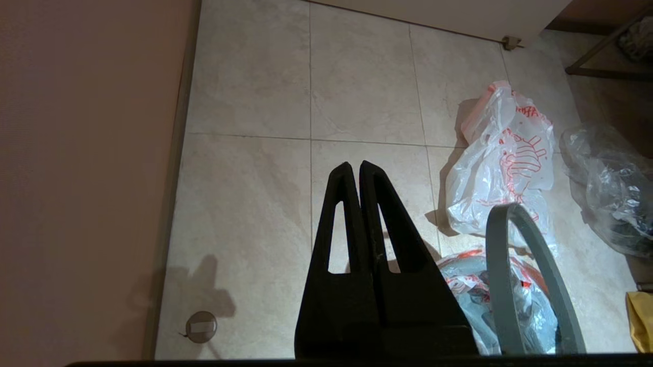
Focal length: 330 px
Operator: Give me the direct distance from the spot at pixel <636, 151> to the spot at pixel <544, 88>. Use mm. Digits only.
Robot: 322
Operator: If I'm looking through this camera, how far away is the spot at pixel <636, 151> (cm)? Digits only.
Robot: 99.1
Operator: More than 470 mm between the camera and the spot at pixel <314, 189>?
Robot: Yes
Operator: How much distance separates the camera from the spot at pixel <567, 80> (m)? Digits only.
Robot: 1.076
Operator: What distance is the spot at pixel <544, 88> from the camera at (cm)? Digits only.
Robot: 104.8
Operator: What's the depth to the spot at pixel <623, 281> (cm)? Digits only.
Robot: 82.9
